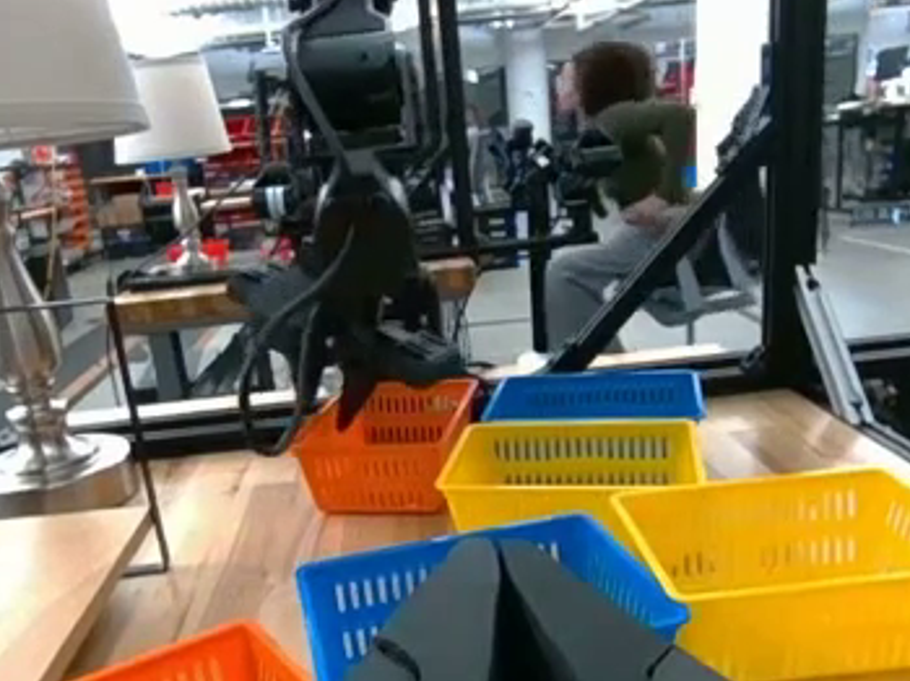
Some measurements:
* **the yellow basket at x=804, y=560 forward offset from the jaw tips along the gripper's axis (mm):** 334
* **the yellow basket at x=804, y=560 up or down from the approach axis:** down
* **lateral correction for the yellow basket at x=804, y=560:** right
